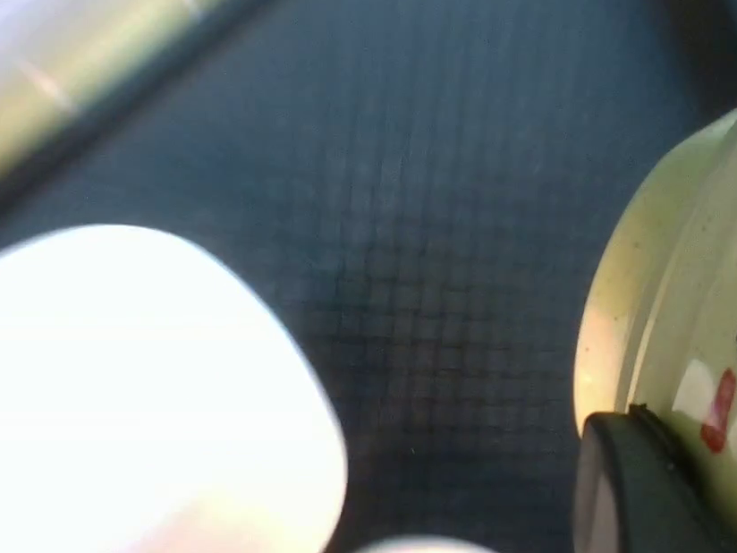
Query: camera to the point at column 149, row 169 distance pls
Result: 9.7 inches
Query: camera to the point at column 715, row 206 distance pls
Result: 4.1 inches
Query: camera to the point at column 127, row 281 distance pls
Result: 9.0 inches
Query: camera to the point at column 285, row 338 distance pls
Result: 10.2 inches
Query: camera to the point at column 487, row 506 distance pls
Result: 12.2 inches
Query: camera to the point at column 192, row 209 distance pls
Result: 10.0 inches
